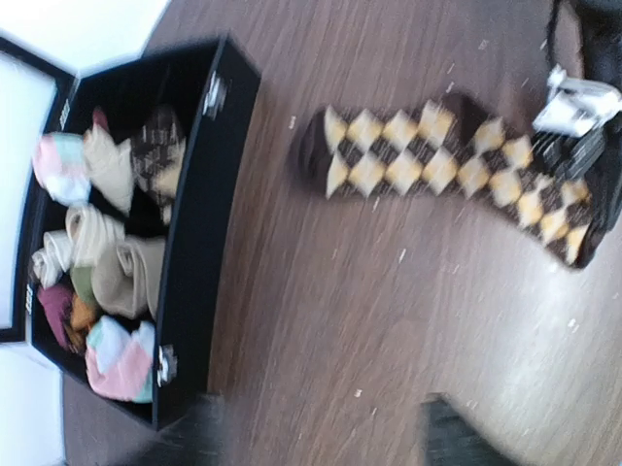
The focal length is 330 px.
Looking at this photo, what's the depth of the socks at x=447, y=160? 25.5 cm
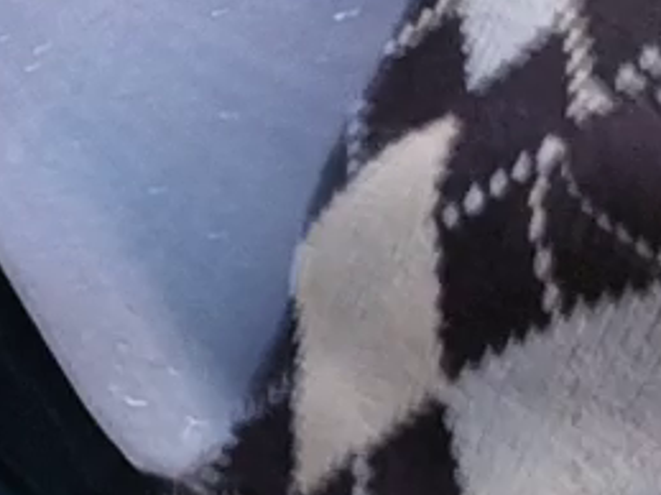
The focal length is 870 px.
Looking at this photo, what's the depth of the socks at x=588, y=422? 9.2 cm
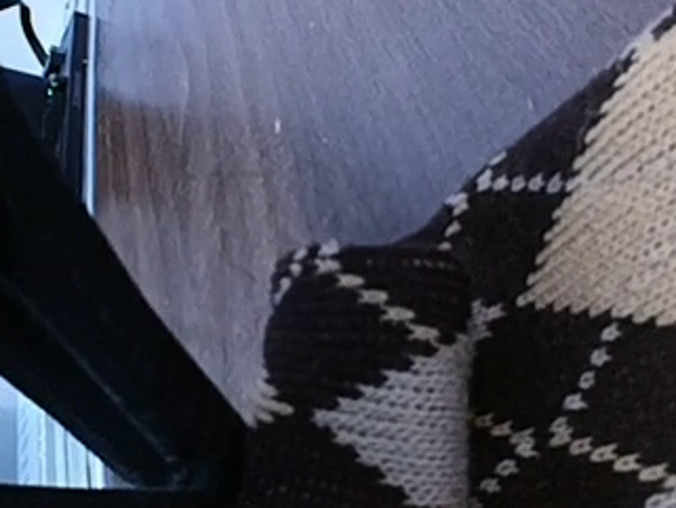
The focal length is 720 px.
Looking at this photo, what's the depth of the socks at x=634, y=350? 7.1 cm
